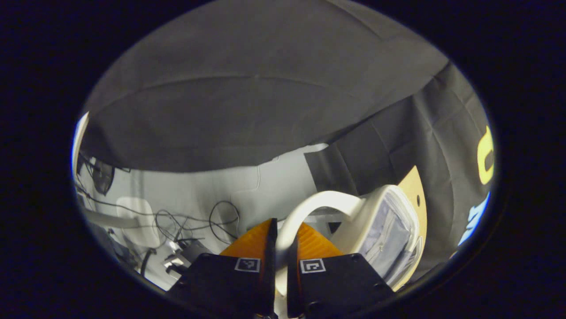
lens-to-spot at pixel (372, 130) distance - 96 cm
the spot at pixel (365, 161) z-depth - 105 cm
the spot at pixel (315, 187) to the spot at pixel (339, 116) straight line - 82 cm
spatial distance the spot at pixel (368, 122) to the spot at pixel (372, 130) - 8 cm
more remote of the spot at pixel (339, 116) and the spot at pixel (368, 122) - the spot at pixel (368, 122)
